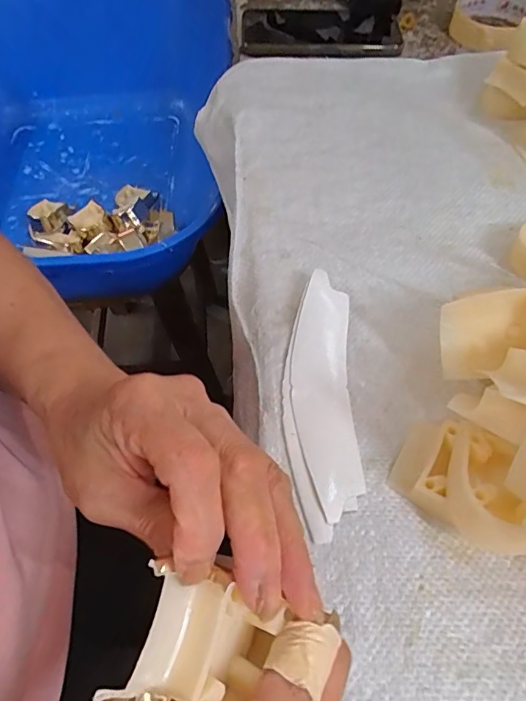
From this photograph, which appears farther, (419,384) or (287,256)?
(287,256)

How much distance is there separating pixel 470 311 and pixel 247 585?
0.607ft

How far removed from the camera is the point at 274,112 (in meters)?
0.441

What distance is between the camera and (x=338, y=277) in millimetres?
338

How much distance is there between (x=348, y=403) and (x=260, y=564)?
14.9 centimetres

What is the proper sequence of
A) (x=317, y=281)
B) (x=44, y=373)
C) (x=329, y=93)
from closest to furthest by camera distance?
(x=44, y=373) → (x=317, y=281) → (x=329, y=93)

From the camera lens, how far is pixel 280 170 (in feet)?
1.313

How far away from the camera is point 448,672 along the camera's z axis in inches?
8.66

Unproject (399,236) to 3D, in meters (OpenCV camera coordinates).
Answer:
(0.101, -0.084, 0.360)

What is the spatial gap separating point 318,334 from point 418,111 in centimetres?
27.2

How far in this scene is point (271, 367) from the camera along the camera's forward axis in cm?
30.7

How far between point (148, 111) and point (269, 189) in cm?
60.1

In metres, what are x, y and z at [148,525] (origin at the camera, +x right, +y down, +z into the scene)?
(-0.042, 0.064, 0.178)

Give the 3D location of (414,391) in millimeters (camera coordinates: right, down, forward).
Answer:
(92, 25, 296)

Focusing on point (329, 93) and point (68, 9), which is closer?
point (329, 93)

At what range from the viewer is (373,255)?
0.345 meters

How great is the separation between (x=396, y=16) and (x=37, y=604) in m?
0.625

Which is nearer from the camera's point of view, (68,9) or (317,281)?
(317,281)

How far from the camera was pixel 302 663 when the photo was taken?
16.4cm

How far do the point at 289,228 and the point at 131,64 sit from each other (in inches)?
26.78

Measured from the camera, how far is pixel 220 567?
0.534ft

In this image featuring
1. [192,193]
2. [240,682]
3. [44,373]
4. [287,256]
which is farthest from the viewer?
[192,193]

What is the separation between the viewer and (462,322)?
0.264 meters
